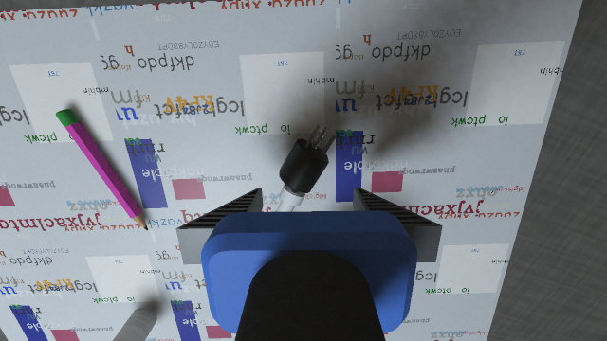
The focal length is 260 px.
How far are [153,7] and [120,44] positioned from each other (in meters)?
0.04

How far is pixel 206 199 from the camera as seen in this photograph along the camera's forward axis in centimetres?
21.6

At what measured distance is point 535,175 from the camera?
0.682 feet

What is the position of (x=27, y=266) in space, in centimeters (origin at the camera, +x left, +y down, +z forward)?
(25.8, 9.0, 24.1)

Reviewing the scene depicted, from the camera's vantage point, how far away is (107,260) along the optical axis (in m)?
0.24

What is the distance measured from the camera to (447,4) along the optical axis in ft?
0.55

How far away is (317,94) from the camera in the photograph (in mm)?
187

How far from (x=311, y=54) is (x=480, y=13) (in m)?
0.11

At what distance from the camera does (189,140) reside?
0.653 ft

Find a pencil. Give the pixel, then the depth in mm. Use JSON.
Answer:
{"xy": [101, 165], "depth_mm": 197}

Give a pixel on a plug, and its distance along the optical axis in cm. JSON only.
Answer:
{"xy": [305, 162], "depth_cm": 16.6}

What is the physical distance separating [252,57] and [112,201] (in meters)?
0.17

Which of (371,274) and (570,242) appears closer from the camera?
(371,274)

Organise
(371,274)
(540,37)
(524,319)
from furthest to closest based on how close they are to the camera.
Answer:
(524,319)
(540,37)
(371,274)

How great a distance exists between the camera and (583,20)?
0.559 ft

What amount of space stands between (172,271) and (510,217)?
0.31 m

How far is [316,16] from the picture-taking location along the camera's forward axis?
0.17 metres

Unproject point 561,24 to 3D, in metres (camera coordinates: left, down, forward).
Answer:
(-0.171, -0.097, 0.171)

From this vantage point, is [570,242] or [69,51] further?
[570,242]
